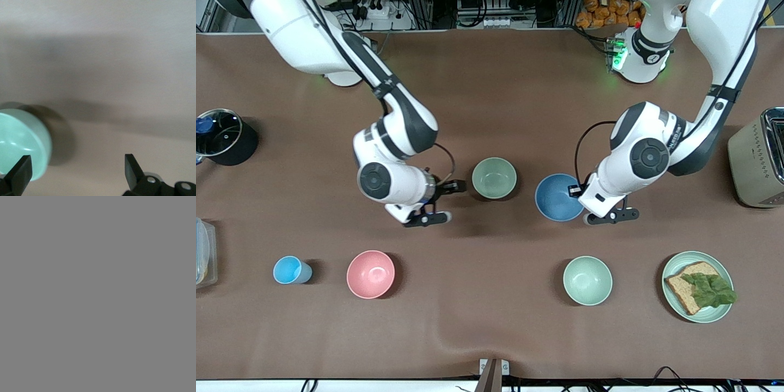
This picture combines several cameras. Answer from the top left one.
1. I'm wondering how far the green bowl at 10,143 is from the spot at 100,181.
19.0 centimetres
2. Is the separation between the spot at 16,68 and the camera under 10 centimetres?
no
3. Which is at a greater distance from the camera, the spot at 33,177 or the spot at 9,126?
the spot at 9,126
4. As seen in the photo, which lies farther from the camera: the spot at 155,12 or the green bowl at 10,143?
the green bowl at 10,143
